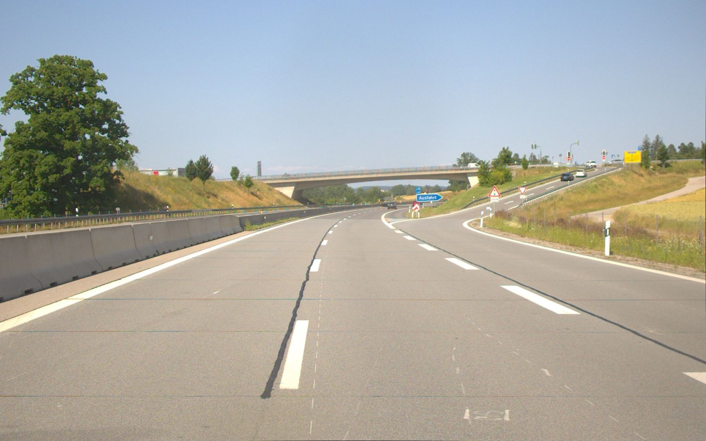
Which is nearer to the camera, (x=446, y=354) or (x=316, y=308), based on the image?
(x=446, y=354)

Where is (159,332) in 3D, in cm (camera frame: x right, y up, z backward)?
(-223, -134, -1464)

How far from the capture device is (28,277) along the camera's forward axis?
850 inches

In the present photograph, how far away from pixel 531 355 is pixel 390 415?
12.8 ft

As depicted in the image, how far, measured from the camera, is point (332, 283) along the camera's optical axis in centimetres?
2334

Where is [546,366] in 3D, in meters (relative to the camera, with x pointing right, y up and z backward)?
(1.83, -1.40, -11.79)

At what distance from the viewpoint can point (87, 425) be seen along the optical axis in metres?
8.60

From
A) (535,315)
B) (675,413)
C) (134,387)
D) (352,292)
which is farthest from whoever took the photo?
(352,292)

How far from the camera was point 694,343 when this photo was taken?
13.9 metres

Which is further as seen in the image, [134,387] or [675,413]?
[134,387]

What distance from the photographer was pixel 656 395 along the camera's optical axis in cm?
1010

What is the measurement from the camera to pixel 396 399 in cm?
988

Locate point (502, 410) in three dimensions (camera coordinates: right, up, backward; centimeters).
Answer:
(112, -142, -923)

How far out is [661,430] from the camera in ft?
28.1

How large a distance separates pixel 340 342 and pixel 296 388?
10.8 feet

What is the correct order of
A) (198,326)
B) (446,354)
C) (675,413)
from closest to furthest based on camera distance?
(675,413)
(446,354)
(198,326)

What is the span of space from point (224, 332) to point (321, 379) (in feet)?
13.4

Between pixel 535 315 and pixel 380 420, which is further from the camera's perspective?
pixel 535 315

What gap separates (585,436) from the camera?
27.3 ft

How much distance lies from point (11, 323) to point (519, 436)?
9134mm

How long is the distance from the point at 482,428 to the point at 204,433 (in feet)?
6.19

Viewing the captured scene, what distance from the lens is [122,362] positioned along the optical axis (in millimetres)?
12037

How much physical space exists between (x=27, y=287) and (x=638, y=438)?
14719 mm
